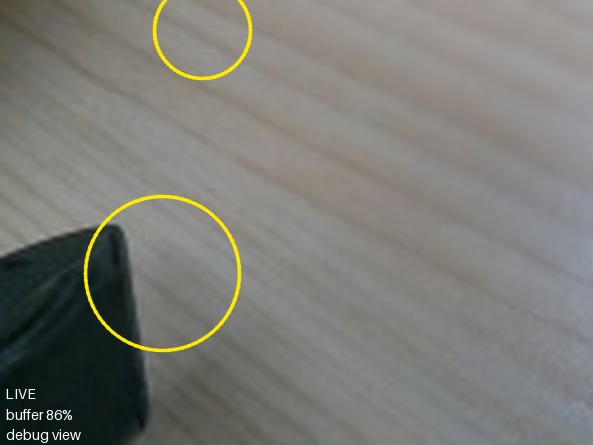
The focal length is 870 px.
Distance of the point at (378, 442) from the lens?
About 9.6 centimetres
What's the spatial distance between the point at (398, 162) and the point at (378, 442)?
About 3.5 centimetres
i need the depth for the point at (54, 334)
About 7.3 centimetres
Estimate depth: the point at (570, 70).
About 11.0 centimetres
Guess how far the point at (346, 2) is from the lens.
About 12.2 centimetres
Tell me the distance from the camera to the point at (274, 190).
About 11.2 centimetres
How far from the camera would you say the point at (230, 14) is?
About 12.4 centimetres
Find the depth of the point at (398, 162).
About 11.0 centimetres
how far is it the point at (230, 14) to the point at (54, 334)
About 6.4 centimetres
